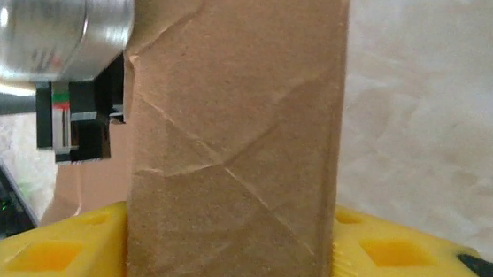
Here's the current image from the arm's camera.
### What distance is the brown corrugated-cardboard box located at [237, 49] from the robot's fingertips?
1.9 in

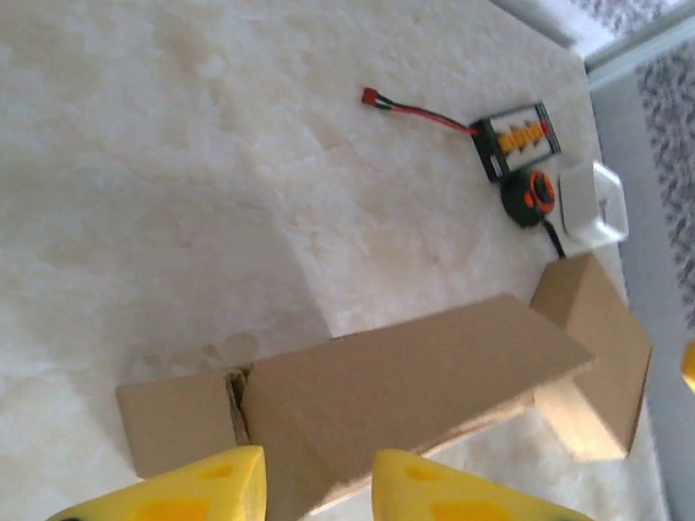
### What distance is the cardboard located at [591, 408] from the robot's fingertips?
17.6 in

